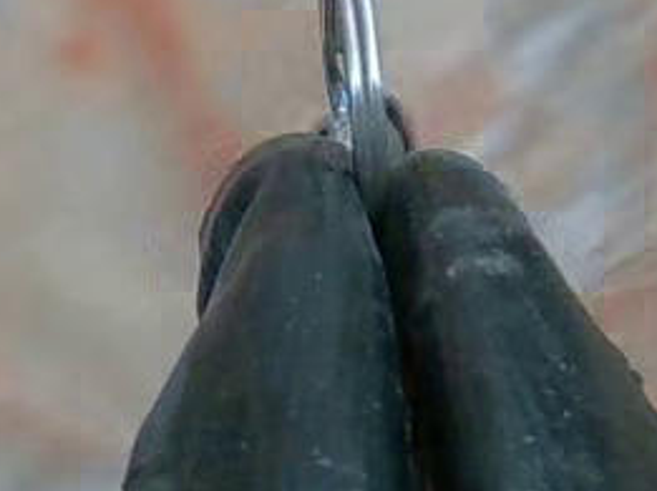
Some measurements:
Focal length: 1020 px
Which has the larger depth value, pixel (142, 137) or pixel (56, 449)?
pixel (56, 449)

What's the distance to pixel (494, 313) from the camera position? Give it in cm. Leave out the unit.
6.4

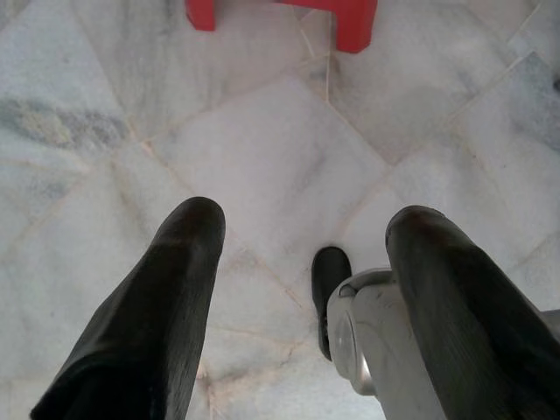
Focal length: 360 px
What's the distance to pixel (430, 101) from the camera position? Give it in cm. Leave out the unit.
65.8

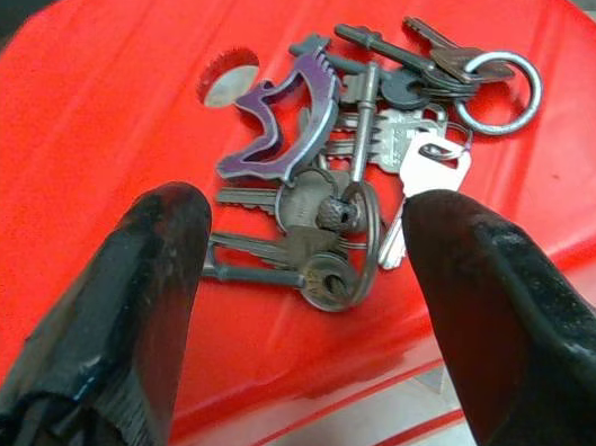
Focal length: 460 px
What's the distance to pixel (462, 3) from the camera position? Give it in cm. Leave out the unit.
18.0

